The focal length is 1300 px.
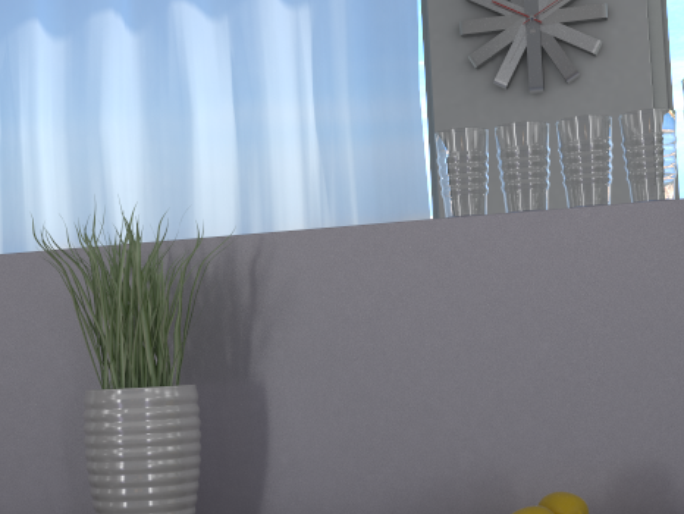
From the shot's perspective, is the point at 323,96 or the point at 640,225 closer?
the point at 640,225

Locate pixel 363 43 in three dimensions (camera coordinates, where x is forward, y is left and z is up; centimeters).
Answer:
(482, -8, 78)

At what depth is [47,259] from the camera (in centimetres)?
185

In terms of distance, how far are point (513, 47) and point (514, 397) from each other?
9.97ft

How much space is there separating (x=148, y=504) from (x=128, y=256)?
1.01 feet

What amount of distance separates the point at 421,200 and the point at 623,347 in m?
3.10

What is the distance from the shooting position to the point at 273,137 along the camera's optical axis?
4914 mm

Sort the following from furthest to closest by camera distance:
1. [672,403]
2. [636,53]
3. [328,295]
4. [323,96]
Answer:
[323,96]
[636,53]
[328,295]
[672,403]

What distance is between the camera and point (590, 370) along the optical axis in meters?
1.65

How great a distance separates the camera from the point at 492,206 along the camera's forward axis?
181 inches

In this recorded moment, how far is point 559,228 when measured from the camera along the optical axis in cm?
167

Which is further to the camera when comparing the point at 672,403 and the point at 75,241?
the point at 75,241

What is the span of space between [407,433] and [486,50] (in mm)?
3051

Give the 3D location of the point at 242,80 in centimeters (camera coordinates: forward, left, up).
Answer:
(491, 37, 66)

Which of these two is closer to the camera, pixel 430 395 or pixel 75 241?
pixel 430 395

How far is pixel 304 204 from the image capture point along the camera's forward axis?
4.80 meters

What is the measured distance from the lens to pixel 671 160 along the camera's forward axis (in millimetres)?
1675

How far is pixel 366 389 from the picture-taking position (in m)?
1.72

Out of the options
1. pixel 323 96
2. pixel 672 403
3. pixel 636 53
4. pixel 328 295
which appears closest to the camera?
pixel 672 403

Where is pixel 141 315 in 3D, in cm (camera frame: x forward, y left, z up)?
(161, 25, -7)

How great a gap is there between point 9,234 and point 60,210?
0.79 ft

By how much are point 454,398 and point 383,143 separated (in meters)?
3.12

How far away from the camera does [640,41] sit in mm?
4505
